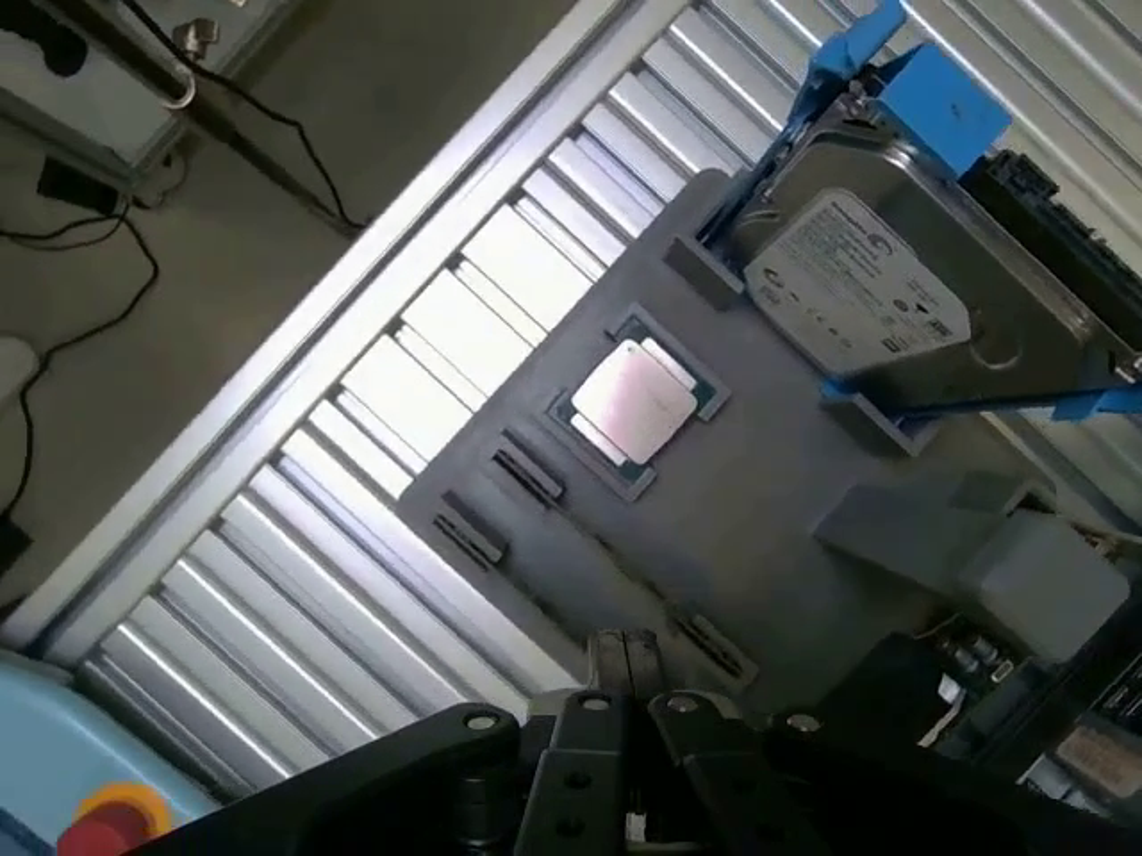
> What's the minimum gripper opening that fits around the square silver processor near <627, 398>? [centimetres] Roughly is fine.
5
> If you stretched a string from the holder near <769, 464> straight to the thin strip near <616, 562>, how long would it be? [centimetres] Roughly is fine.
8
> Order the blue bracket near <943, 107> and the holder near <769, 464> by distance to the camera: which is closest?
blue bracket
